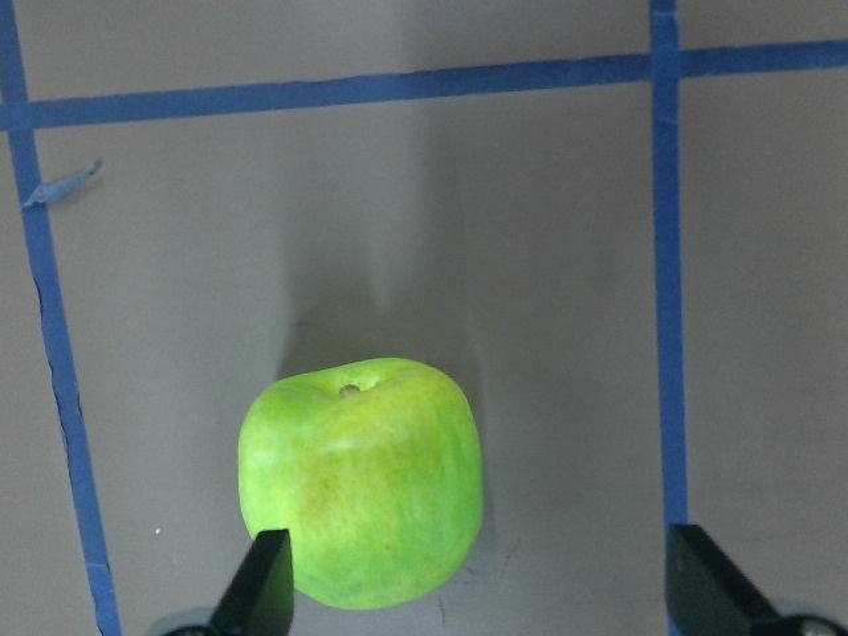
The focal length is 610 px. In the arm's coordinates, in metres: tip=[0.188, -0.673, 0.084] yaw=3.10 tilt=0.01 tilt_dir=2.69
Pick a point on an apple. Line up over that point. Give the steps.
Apple: pixel (337, 482)
Spot straight below the gripper: (465, 481)
Gap right in the picture ≈ -0.039 m
Gap up in the picture ≈ 0.006 m
Picture right, in the arm's axes = (cos(yaw), sin(yaw)) = (cos(3.10), sin(3.10)) = (-0.999, 0.042)
Picture up, in the arm's axes = (-sin(yaw), cos(yaw)) = (-0.042, -0.999)
Move = gap right × picture right + gap up × picture up = -0.039 × (-0.999, 0.042) + 0.006 × (-0.042, -0.999) = (0.039, -0.008) m
Goal = tip + move = (0.188, -0.673) + (0.039, -0.008) = (0.227, -0.681) m
Length of the move = √(0.039² + (-0.008)²) = 0.040 m
Lined up already (within 0.02 m)? 0.040 ≥ 0.02, so no
